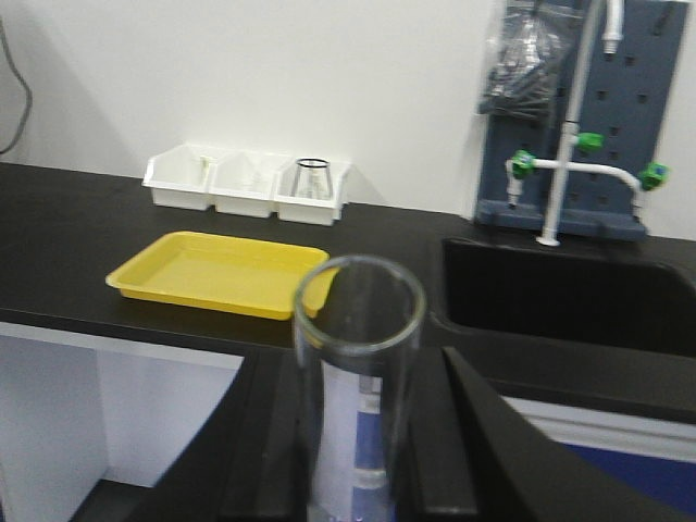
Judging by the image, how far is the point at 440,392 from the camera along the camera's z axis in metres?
0.104

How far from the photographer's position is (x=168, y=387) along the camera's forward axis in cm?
135.1

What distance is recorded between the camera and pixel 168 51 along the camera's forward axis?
1385 mm

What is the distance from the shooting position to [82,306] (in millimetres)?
848

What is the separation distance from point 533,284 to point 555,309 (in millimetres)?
81

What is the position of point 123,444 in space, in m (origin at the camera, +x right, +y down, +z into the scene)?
(-0.606, 0.536, 1.451)

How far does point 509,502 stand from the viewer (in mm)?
73

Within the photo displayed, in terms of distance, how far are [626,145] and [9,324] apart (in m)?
1.316

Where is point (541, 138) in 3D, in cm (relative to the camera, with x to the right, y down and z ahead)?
(46.2, -25.5, 131.8)

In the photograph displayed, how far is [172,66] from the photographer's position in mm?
1398

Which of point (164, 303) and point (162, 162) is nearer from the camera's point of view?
point (164, 303)

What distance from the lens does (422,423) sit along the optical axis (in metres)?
0.095

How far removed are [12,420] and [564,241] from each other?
124.0cm

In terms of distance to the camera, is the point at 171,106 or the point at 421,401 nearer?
the point at 421,401

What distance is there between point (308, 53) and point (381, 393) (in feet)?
4.424

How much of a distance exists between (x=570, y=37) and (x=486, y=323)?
67.7 centimetres

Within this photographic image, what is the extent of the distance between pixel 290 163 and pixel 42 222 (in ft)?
1.838

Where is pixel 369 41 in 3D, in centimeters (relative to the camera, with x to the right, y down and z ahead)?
(4.5, -49.1, 131.7)

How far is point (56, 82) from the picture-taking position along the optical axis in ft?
4.756

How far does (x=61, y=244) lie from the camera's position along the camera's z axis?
106.3cm

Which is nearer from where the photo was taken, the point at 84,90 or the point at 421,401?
the point at 421,401

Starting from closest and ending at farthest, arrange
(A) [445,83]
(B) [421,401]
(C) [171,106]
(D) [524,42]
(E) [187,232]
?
1. (B) [421,401]
2. (E) [187,232]
3. (D) [524,42]
4. (A) [445,83]
5. (C) [171,106]

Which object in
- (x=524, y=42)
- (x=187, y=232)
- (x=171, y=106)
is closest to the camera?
(x=187, y=232)
